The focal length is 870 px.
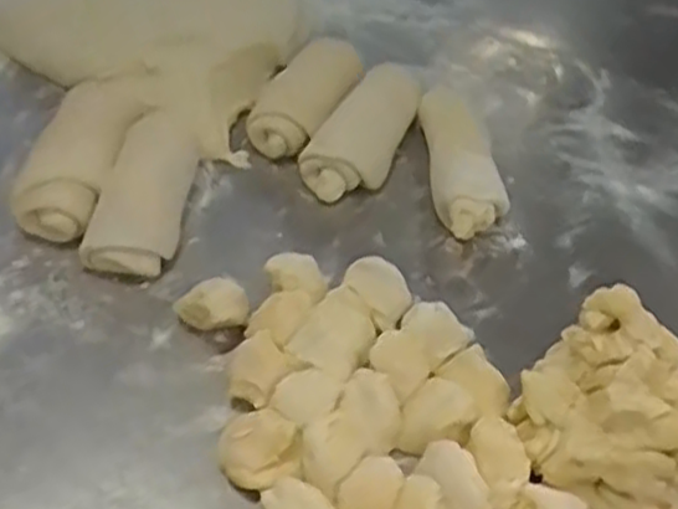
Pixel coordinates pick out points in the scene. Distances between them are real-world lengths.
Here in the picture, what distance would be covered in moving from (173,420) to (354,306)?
0.131 m

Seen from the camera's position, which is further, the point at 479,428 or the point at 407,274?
the point at 407,274

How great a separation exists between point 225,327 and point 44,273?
0.457 feet

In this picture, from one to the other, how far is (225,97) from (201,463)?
307mm

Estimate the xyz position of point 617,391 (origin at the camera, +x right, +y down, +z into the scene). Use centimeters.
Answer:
(15.3, 7.5, 48.4)

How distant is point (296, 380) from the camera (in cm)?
50.7

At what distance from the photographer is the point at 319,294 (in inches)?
21.72

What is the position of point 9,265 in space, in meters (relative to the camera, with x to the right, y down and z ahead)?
(-0.223, 0.007, 0.587)

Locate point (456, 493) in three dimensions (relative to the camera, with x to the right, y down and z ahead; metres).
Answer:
(0.061, 0.125, 0.461)

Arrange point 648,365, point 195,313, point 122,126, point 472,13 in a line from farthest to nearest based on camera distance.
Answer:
point 472,13 → point 122,126 → point 195,313 → point 648,365

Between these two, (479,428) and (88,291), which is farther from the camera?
(88,291)

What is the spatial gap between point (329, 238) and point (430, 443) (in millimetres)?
185

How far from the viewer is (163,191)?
0.616 meters

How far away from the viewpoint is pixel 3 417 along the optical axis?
1.662 ft

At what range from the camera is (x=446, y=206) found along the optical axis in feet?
2.045

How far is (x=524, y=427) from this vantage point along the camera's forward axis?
509 millimetres

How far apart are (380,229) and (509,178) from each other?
11.8 cm

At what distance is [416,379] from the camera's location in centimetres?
52.0

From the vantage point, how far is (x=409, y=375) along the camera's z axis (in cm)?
51.9

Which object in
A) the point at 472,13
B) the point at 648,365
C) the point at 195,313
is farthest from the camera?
the point at 472,13

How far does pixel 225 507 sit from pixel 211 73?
14.10 inches

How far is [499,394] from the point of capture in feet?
1.699

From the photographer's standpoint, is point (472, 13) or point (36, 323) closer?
point (36, 323)
